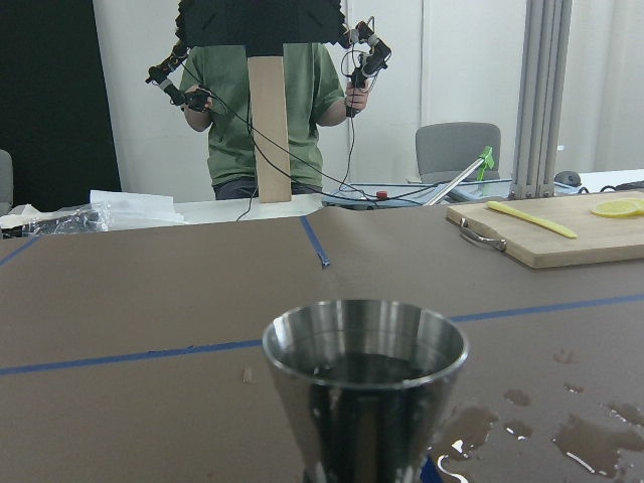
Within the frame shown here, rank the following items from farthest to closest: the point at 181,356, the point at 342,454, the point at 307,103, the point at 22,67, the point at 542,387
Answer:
the point at 22,67, the point at 307,103, the point at 181,356, the point at 542,387, the point at 342,454

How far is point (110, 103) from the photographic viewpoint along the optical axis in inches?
91.91

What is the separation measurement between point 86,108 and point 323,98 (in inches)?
49.88

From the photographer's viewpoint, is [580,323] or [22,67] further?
[22,67]

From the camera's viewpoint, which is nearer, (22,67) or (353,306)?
(353,306)

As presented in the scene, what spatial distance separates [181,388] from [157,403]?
0.061ft

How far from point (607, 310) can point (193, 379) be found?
1.136 ft

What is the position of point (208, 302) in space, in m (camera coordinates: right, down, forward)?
(-0.111, 0.057, 0.456)

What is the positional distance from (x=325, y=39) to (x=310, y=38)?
40 millimetres

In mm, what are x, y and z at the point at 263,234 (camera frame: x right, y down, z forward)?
(-85, -13, 672)

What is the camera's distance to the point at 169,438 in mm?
275

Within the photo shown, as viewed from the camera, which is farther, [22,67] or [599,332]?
[22,67]

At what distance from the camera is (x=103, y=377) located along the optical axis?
1.113 feet

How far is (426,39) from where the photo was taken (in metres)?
2.538

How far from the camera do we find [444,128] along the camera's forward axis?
2351 millimetres

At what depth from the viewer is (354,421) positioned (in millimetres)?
166

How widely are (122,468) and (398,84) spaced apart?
260.0 centimetres

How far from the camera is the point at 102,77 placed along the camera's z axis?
222.4 cm

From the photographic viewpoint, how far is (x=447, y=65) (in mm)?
2596

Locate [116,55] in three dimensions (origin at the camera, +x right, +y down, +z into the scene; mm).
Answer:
(-1009, -922, 2284)

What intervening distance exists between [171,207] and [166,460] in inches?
39.67

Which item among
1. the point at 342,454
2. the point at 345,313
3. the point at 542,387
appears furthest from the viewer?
the point at 542,387

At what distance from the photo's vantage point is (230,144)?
1.603 metres
